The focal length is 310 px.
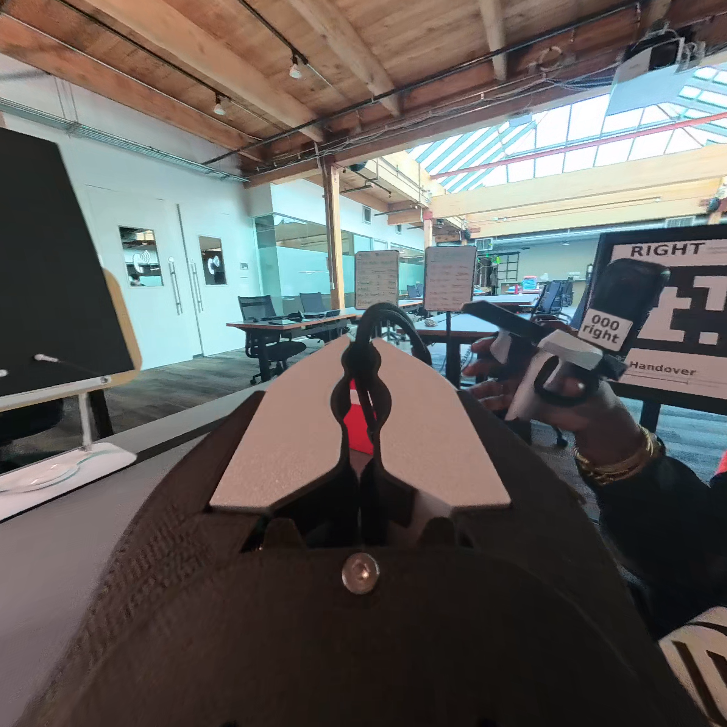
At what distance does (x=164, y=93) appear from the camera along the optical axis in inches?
148.79

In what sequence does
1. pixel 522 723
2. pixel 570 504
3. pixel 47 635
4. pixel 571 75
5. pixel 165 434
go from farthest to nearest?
1. pixel 571 75
2. pixel 165 434
3. pixel 47 635
4. pixel 570 504
5. pixel 522 723

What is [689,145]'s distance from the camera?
14.568ft

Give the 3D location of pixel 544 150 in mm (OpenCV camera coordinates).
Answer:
(2946, -3465, 4970)

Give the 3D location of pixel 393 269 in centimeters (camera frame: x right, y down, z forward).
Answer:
(16.7, -52.1, 169.7)

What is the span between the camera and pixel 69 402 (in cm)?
316.5

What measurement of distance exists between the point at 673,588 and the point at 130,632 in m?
0.448

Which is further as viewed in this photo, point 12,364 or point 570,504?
point 12,364

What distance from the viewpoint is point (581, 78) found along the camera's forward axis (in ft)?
10.026

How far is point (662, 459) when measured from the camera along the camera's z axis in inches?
11.64

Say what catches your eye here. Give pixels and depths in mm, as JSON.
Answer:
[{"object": "marker board", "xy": [676, 314], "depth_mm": 514}]

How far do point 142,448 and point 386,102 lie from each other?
4.564 meters

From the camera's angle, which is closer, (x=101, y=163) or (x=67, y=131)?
(x=67, y=131)

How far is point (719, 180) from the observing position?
4582mm

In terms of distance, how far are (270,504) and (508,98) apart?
15.700 ft

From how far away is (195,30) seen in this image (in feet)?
9.331

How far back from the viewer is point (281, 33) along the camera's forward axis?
297.8 cm
